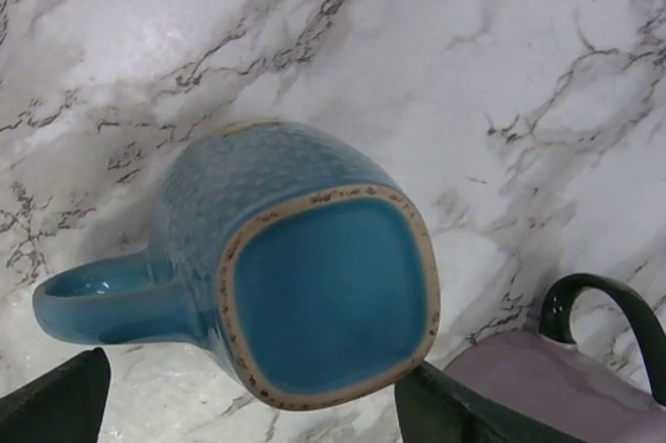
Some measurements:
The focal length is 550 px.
With a dark bar growing down from the image's top, would the purple mug at (573, 385) stay uncovered longer than the blue mug at (294, 281)? -> Yes.
With +z pointing forward from the camera, does the blue mug at (294, 281) have the lesser z coordinate compared with the purple mug at (573, 385)? -> Yes.
Listing the purple mug at (573, 385) and the blue mug at (294, 281) by position from left to right, someone accidentally reversed the order. Which ended up first, the purple mug at (573, 385) or the blue mug at (294, 281)? -> The purple mug.
If this image were split down the middle into two tiles, which tile would hold the purple mug at (573, 385), left or right? -> Right.
